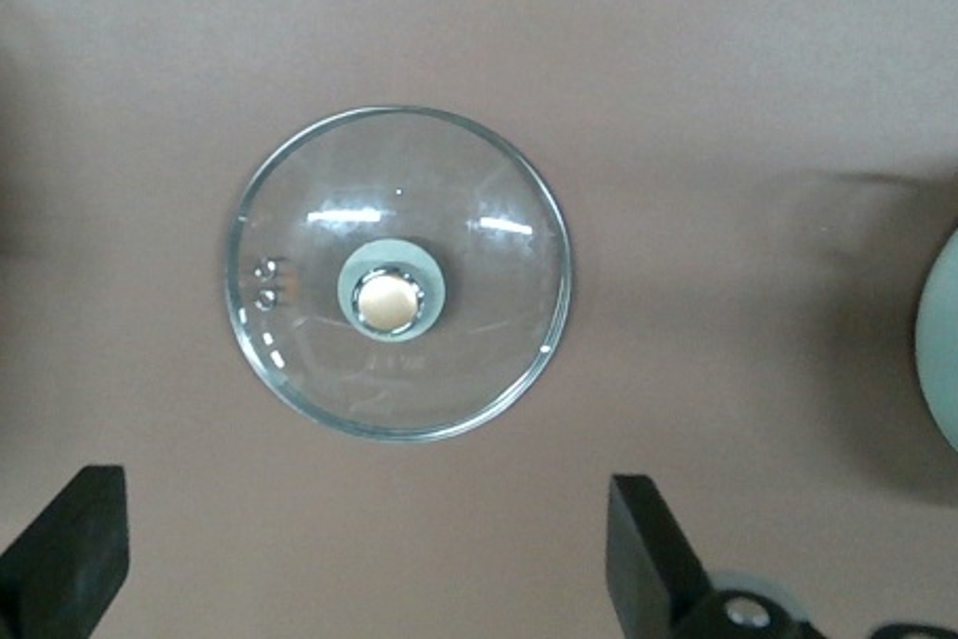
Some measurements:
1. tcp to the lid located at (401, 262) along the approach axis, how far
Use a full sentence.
The approach-axis offset between the TCP and the lid located at (401, 262) is 14.5in.
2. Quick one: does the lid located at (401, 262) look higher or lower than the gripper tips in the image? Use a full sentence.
In the image, the lid located at (401, 262) appears higher than the gripper tips.
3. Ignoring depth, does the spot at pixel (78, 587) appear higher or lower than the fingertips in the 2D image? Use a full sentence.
The spot at pixel (78, 587) is lower in the 2D image.
